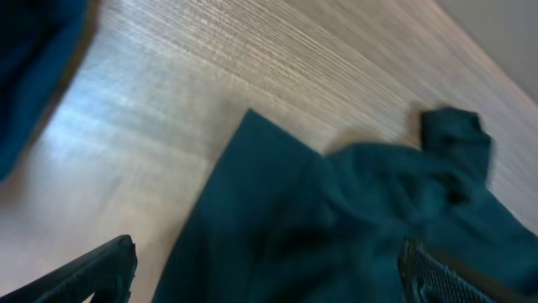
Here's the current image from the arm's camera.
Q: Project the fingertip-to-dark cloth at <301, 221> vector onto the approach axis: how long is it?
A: about 12 cm
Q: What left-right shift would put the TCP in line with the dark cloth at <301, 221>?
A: right: 3 cm
